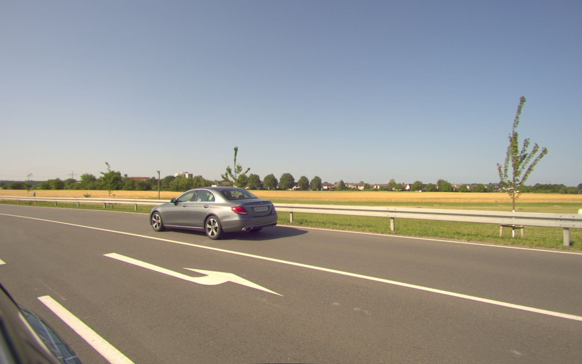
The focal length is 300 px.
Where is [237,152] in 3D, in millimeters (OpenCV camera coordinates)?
(-3217, -1841, 19894)

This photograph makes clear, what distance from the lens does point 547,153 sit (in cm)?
1068

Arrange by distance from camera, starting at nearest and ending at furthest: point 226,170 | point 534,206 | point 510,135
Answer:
1. point 510,135
2. point 226,170
3. point 534,206

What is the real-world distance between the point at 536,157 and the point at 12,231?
19312mm

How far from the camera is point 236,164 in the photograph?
64.1 ft

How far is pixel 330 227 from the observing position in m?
10.5

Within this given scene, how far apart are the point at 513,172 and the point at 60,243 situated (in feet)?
48.6

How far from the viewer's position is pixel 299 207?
7963mm

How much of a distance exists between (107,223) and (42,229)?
7.38 ft

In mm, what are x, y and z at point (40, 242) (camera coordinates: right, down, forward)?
(-7023, 1716, 8632)

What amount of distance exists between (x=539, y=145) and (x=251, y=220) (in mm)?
9991

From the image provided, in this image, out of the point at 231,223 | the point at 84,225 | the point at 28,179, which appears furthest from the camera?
the point at 28,179

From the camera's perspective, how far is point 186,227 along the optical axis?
9.20m

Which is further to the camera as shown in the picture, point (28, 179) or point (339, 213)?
point (28, 179)

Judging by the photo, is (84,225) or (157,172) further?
(157,172)

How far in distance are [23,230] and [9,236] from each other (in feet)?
4.91

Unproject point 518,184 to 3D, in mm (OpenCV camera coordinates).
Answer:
(8322, 126, 10831)

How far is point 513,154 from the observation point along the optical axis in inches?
430

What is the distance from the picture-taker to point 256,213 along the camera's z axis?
7414 mm

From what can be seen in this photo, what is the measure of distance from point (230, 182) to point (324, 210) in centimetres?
1035

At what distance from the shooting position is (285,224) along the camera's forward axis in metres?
7.40

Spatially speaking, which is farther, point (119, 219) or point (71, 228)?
point (119, 219)

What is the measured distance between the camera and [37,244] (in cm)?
826
